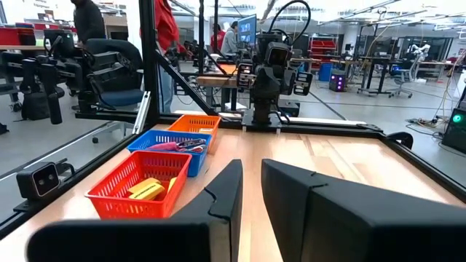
fingertips to the blocks at (145, 191), forward component along the gripper's axis only? [inches]

About 9 in

What's the planar correction from the current tool axis to the blocks at (145, 191)? [inches]

Left by 6 in; down by 7 in

Operator check: the tools at (171, 145) left or right of TCP?

Left

From this vantage point, how far off is the tools at (171, 145)? [inches]

About 19 in

